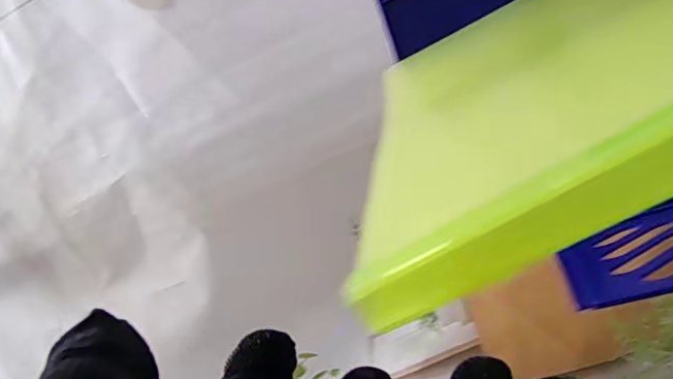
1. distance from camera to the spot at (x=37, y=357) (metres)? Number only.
0.782
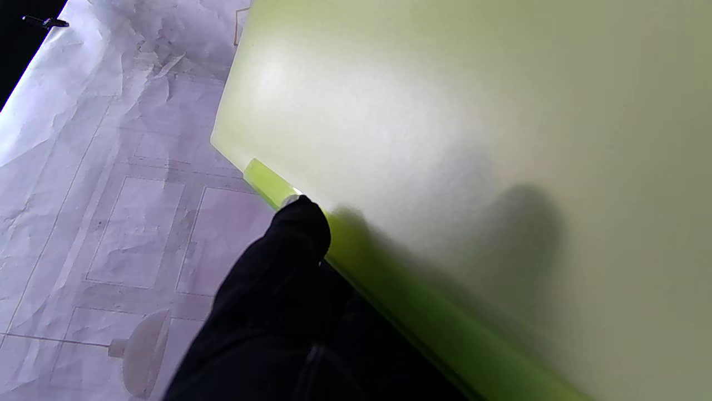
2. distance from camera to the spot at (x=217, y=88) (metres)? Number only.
0.740
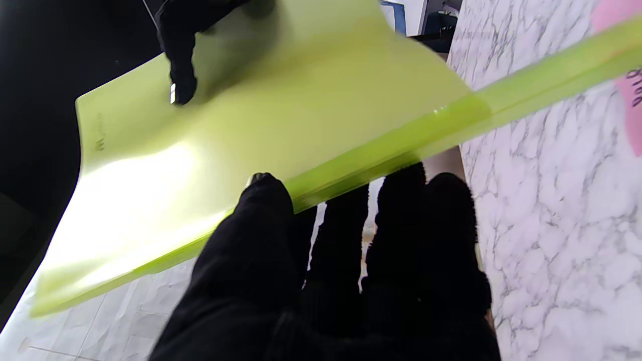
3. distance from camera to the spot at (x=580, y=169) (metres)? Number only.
0.265
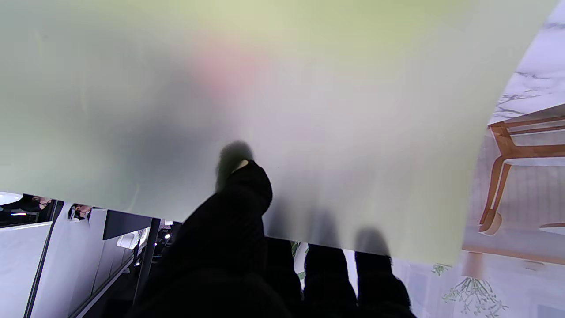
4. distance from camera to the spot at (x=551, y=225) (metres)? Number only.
0.398
